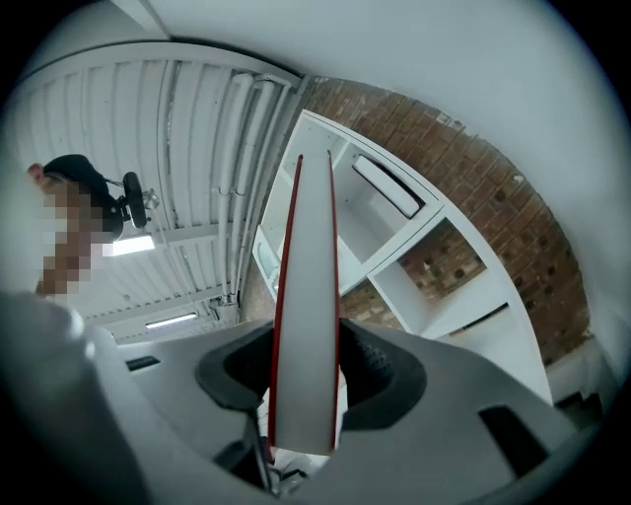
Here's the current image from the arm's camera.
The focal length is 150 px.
What's the depth to the point at (218, 136)? Report lengths in metres.
Answer:
In this image, the depth of the point at (218, 136) is roughly 1.089m.
Has the point at (231, 260) got more than 1m of space between it and the camera? Return a boolean.
Answer:
true
Does the point at (385, 156) or the point at (292, 113) sit farther from the camera?
Answer:
Out of the point at (385, 156) and the point at (292, 113), the one further from the camera is the point at (292, 113).
What's the range from the camera to the point at (208, 319)? Report lengths in metres.
Answer:
The distance between the lens and the point at (208, 319) is 3.799m.
I'd like to know the distance between the point at (385, 156) and the point at (231, 260). Report lengths in metres.
Answer:
The distance from the point at (385, 156) to the point at (231, 260) is 2.336m.
